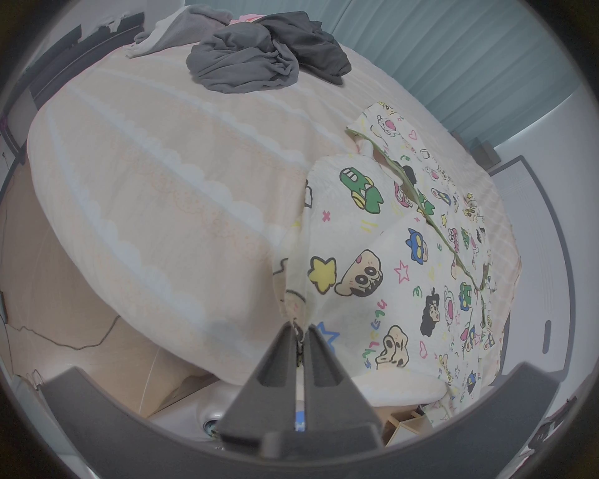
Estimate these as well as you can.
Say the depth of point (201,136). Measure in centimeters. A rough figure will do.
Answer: Maybe 12cm.
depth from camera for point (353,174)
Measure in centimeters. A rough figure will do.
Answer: I'd estimate 14cm.
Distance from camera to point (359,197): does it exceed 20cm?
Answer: no
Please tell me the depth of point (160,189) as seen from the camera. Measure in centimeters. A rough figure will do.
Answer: Roughly 10cm from the viewpoint.
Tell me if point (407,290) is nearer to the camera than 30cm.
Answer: yes
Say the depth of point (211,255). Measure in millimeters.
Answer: Approximately 101mm.
